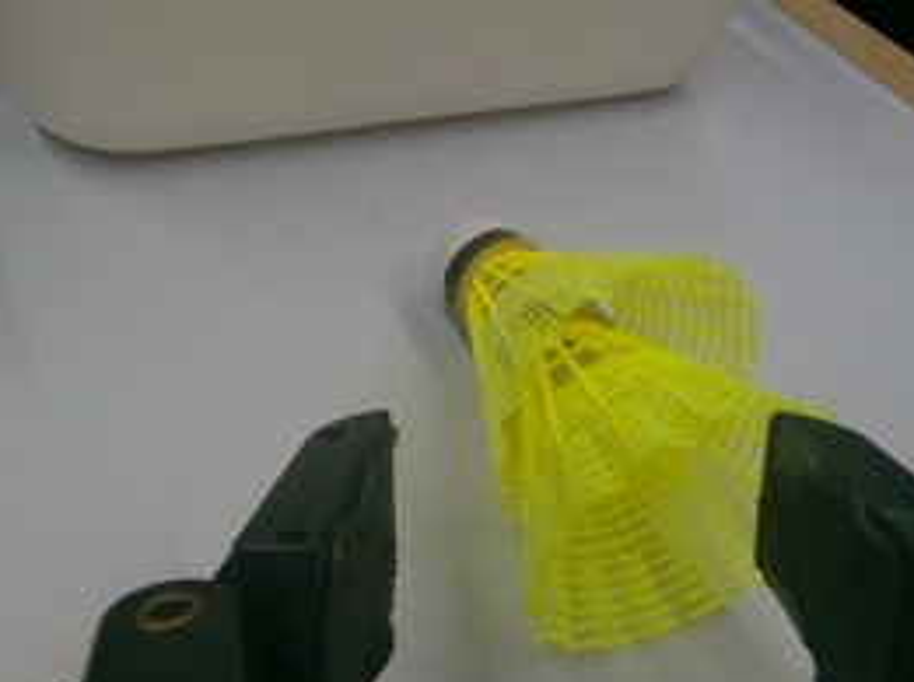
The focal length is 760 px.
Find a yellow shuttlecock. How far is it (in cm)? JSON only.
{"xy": [611, 334], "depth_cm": 14.4}
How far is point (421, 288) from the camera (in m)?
0.207
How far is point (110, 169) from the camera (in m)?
0.211
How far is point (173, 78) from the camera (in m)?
0.196
